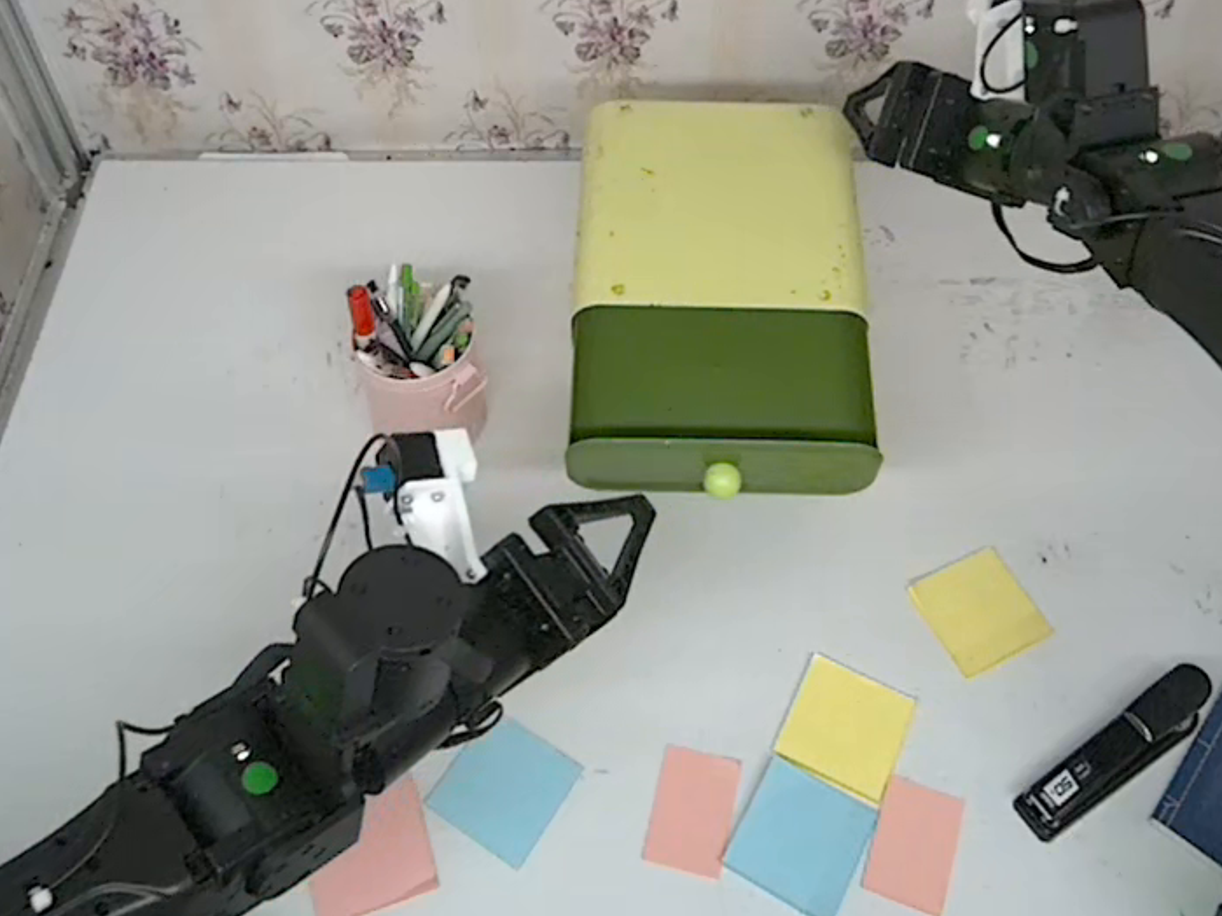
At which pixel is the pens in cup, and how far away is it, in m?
(399, 322), 0.982 m
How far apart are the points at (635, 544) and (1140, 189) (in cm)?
32.0
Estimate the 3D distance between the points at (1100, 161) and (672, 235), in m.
0.305
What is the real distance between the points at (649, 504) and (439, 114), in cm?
61.7
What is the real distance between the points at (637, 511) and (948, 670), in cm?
33.4
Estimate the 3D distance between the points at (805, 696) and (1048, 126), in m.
0.427
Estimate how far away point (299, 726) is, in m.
0.588
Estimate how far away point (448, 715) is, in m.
0.626
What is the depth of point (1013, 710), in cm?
89.3
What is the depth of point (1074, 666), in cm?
91.0
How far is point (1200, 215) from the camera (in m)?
0.619
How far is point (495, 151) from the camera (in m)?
1.272
